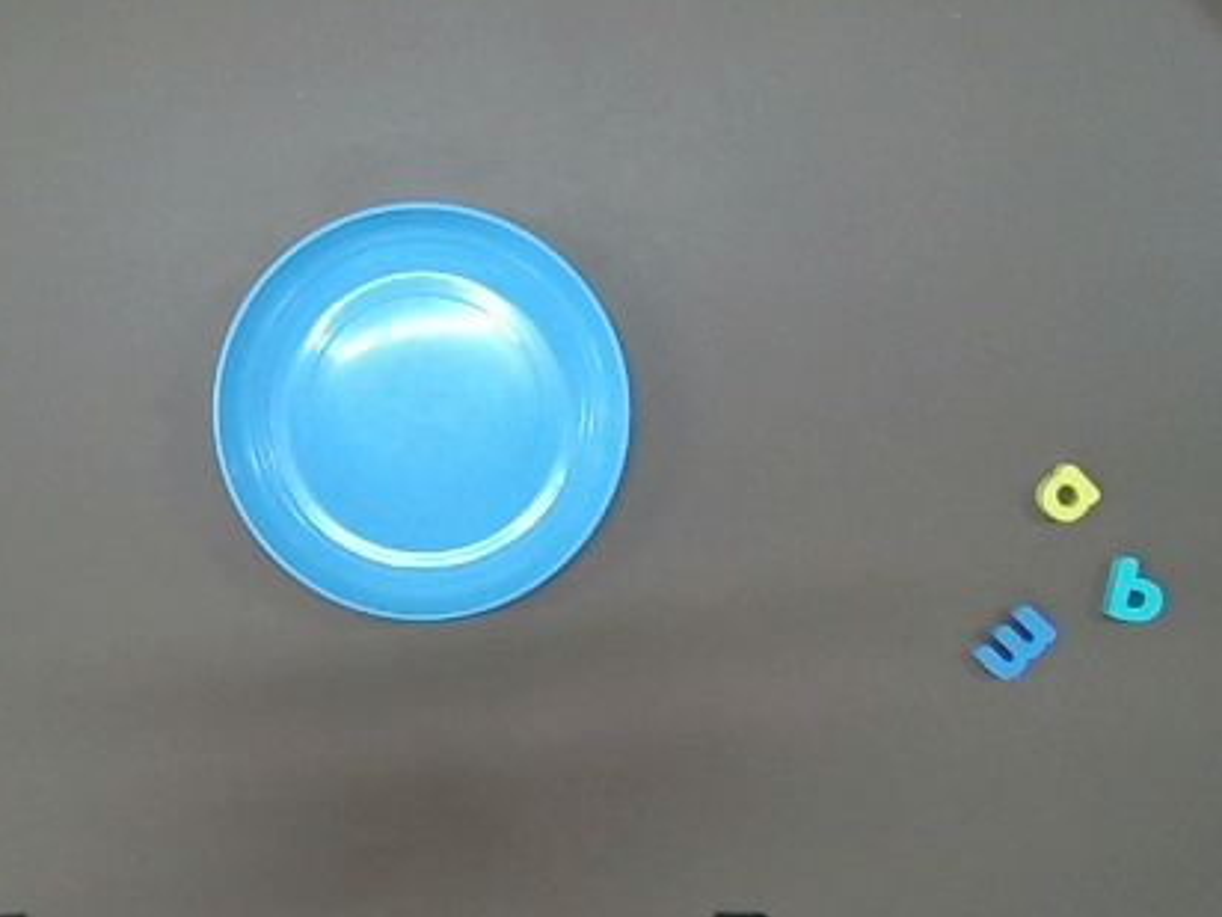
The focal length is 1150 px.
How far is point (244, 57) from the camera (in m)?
0.552
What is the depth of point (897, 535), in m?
0.569
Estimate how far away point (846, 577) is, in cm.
57.2
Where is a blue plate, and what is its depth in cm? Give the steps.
Pixel: (425, 411)
Edges: (273, 263), (569, 559)
Apparent size = sqrt((569 - 273)^2 + (559 - 263)^2) = 419 px
True size: about 19.8 cm
Depth = focal length * true size / apparent size = 1150 * 19.8 / 419 = 54.3 cm
